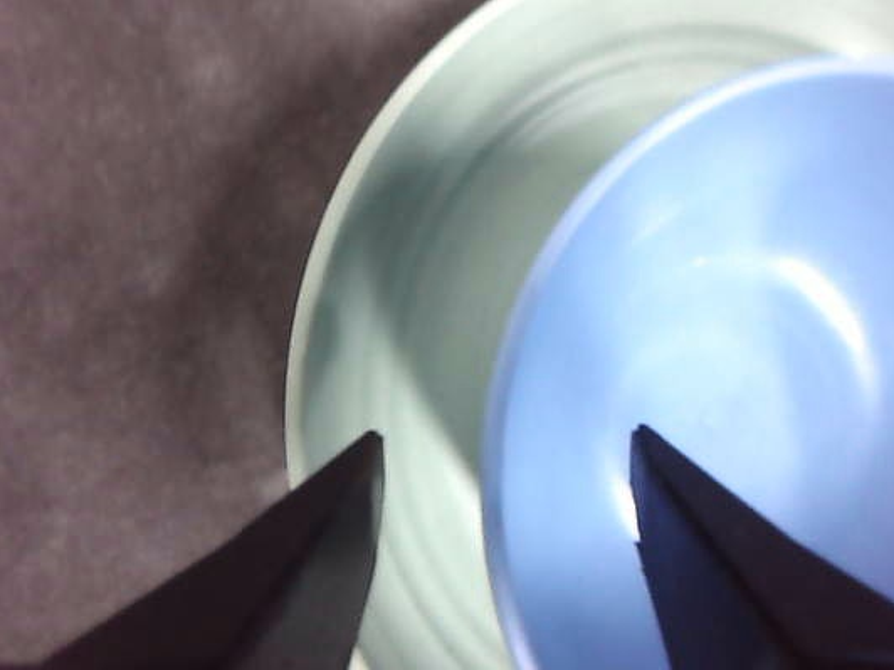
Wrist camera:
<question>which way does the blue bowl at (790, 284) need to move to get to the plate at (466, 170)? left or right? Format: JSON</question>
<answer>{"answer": "left"}</answer>
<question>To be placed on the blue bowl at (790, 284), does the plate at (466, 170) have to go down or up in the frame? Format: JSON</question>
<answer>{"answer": "down"}</answer>
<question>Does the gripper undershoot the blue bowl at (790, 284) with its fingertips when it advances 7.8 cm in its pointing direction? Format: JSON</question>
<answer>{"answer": false}</answer>
